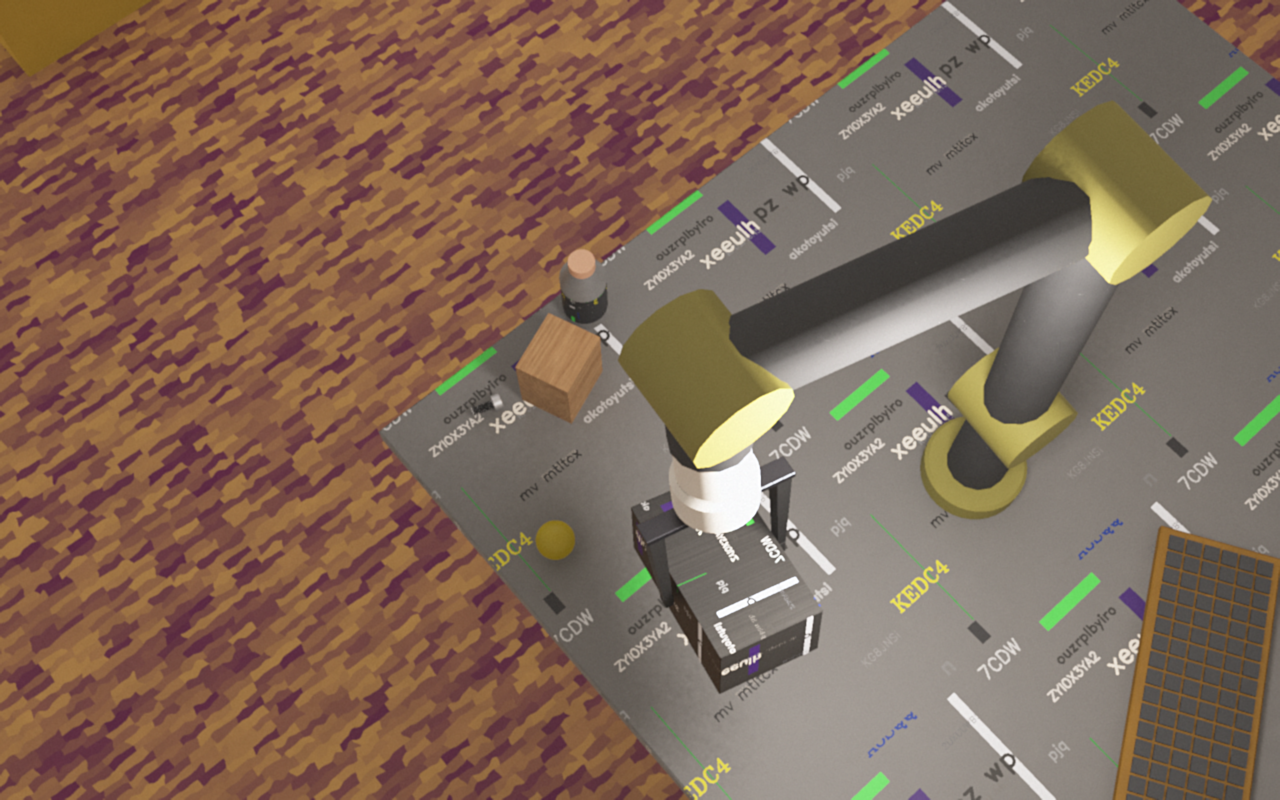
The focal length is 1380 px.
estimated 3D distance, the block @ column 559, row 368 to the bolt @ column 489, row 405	11 cm
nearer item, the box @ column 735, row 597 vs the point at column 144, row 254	The box @ column 735, row 597
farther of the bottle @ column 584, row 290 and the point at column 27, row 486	The point at column 27, row 486
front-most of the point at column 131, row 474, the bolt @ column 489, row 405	The bolt @ column 489, row 405
